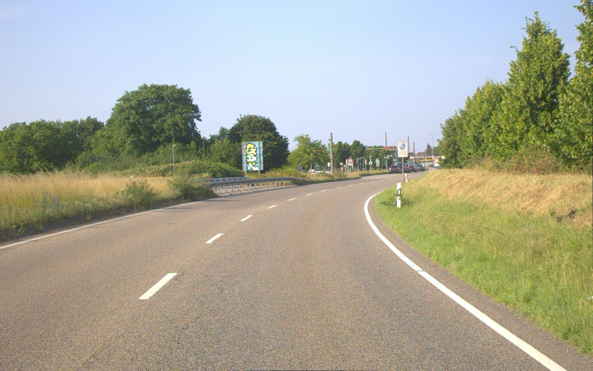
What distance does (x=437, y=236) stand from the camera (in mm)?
20639

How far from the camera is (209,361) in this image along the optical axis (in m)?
8.40

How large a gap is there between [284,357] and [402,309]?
328 cm

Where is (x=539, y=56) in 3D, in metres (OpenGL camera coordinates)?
(9.10, 4.63, -39.34)

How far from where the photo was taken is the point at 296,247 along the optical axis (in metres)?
19.9

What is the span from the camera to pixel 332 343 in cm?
929

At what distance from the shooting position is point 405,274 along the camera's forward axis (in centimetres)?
1518

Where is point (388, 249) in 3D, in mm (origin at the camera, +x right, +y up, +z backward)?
(1740, -1250, -19663)

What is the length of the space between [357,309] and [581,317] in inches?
97.6

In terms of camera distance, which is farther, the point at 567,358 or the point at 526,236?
the point at 526,236

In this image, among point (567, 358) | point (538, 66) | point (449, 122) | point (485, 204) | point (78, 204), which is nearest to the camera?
point (567, 358)

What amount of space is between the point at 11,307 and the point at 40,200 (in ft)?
52.2

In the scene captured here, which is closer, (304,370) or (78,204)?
(304,370)

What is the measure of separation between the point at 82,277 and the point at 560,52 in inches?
1104

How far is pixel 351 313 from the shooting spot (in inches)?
438

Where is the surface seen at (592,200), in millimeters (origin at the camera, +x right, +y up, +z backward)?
(4709, -289, -16734)

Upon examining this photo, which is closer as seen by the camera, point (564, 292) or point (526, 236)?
point (564, 292)

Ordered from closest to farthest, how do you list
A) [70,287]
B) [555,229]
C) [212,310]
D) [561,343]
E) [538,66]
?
[561,343]
[212,310]
[70,287]
[555,229]
[538,66]

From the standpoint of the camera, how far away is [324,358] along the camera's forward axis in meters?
8.55

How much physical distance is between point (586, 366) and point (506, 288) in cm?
418

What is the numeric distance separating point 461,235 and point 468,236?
39 cm

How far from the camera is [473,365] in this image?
27.2 feet

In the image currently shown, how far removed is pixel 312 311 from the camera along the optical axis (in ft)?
37.1
